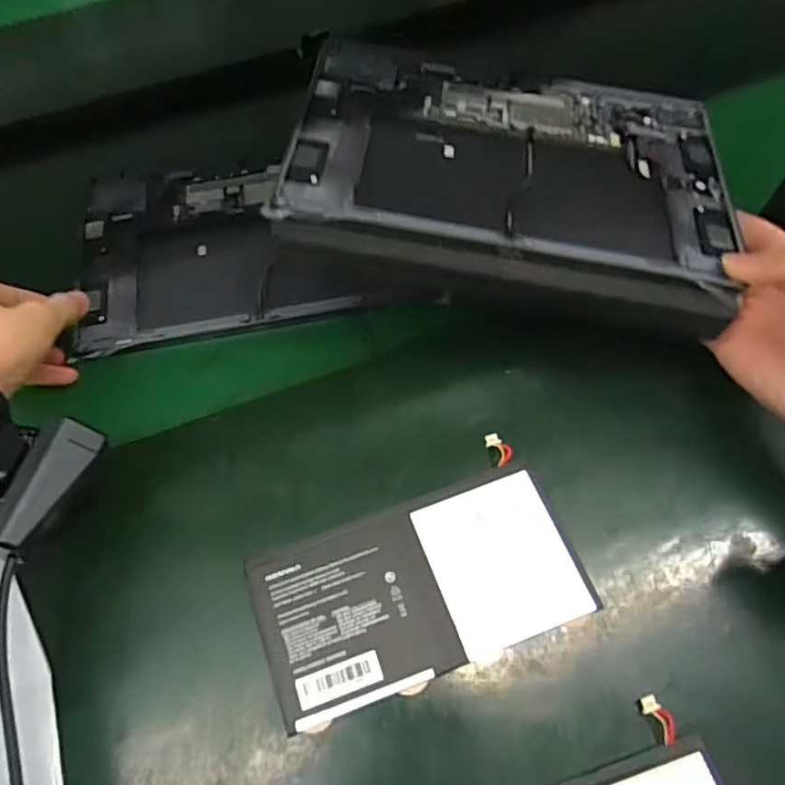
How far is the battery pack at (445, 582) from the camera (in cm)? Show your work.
Edge pixels: (265, 658), (566, 539)
Real span: about 17.5 cm
Span in the image = sqrt((566 - 265)^2 + (658 - 539)^2) = 324 px
Focal length: about 610 px
Depth = focal length * real span / span in the image = 610 * 17.5 / 324 = 32.9 cm
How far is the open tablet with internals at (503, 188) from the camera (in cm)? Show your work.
Edge pixels: (286, 150), (740, 240)
Real span: about 27.0 cm
Span in the image = sqrt((740 - 286)^2 + (240 - 150)^2) = 463 px
Depth = focal length * real span / span in the image = 610 * 27.0 / 463 = 35.6 cm
